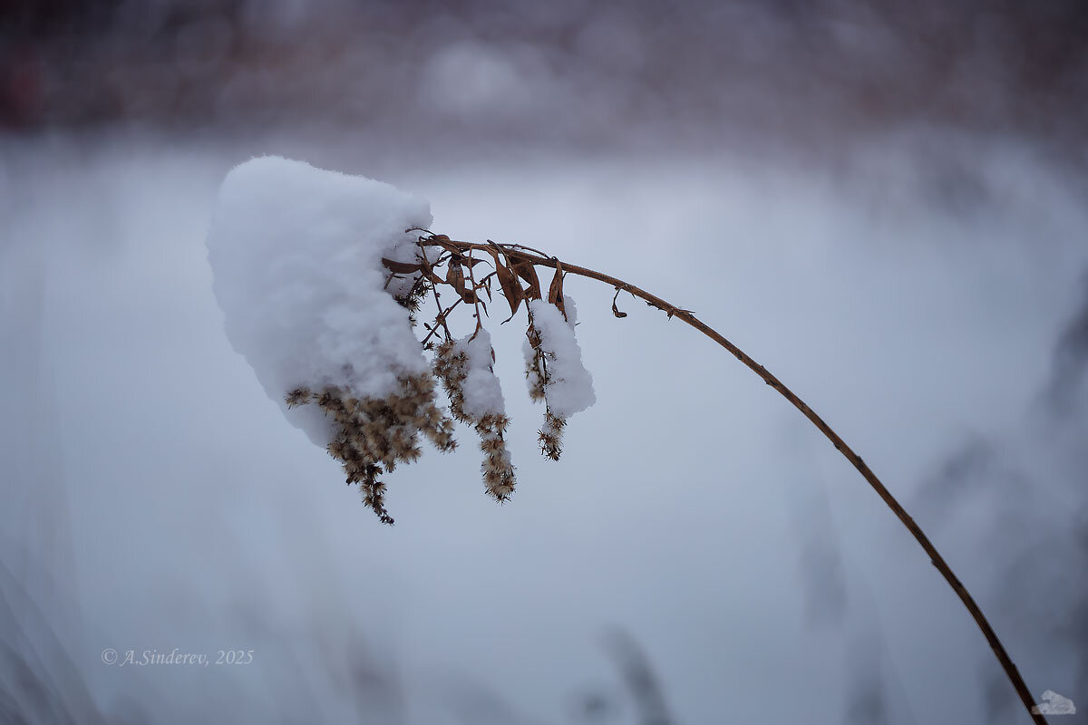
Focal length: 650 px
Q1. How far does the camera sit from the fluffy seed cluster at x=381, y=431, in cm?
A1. 22.4

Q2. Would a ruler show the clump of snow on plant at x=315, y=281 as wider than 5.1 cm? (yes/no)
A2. yes

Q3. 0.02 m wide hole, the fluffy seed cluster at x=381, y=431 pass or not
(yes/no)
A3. no

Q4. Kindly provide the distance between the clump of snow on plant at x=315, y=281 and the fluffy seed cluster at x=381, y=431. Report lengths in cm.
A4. 6.5

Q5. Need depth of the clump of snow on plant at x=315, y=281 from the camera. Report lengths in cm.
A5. 24.3

